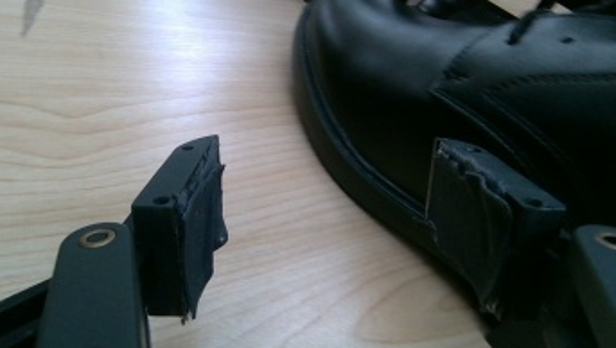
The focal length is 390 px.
The spot at [324, 200] is how far from the spot at [40, 183], in centimetres? Round it. Number only.
=> 11
The spot at [484, 38] is how far from the spot at [331, 250], in centimetres? Round it. Number only.
=> 10
The spot at [525, 194] is how far from the spot at [24, 162], in centimetres? Round it. Number only.
=> 15
Compare the depth of the spot at [525, 194] and the spot at [40, 183]. Which is farther?
=> spot at [40, 183]
What is the distance between the camera and the spot at [324, 200], in centimetres? Round it. Number only.
=> 17
Tell which is farther away: the spot at [539, 214] or the spot at [331, 250].
=> spot at [331, 250]
Work out how far the spot at [484, 38] is from the camera's viewpoint. Answer in centimetres. Round it. Number only.
=> 15
From this vantage point, how far off is the spot at [24, 162], in centimetres? Round it. Number only.
=> 13
